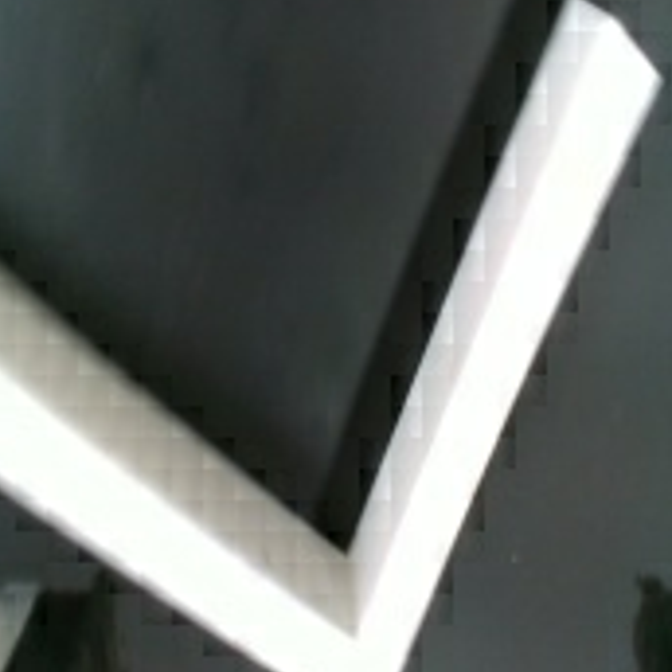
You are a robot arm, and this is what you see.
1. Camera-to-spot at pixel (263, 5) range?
21.1 cm.
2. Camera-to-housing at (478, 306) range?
22.2 cm.
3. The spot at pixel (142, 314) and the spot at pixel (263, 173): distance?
5.6 cm.
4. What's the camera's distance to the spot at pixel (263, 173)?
22.4 cm.
